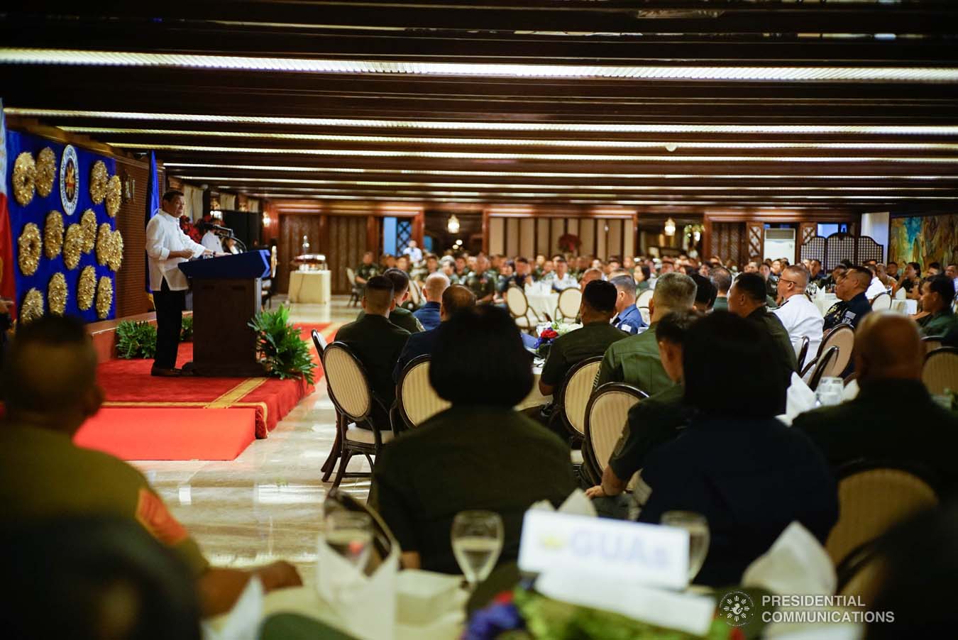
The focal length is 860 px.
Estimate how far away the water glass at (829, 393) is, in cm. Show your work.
Opposite edges: (829, 377), (829, 405)
Real size ≈ 12.9 cm
Apparent size = 405 - 377 = 28 px
Distance from the camera = focal length · real size / apparent size = 860 · 12.9 / 28 = 396.2 cm
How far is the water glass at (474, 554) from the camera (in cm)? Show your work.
Opposite edges: (473, 511), (473, 588)
Real size ≈ 14.4 cm
Apparent size = 588 - 511 = 77 px
Distance from the camera = focal length · real size / apparent size = 860 · 14.4 / 77 = 160.8 cm
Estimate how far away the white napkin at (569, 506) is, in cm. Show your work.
Opposite edges: (531, 506), (597, 515)
Real size ≈ 13.9 cm
Apparent size = √((597 - 531)² + (515 - 506)²) = 67 px
Distance from the camera = focal length · real size / apparent size = 860 · 13.9 / 67 = 178.4 cm
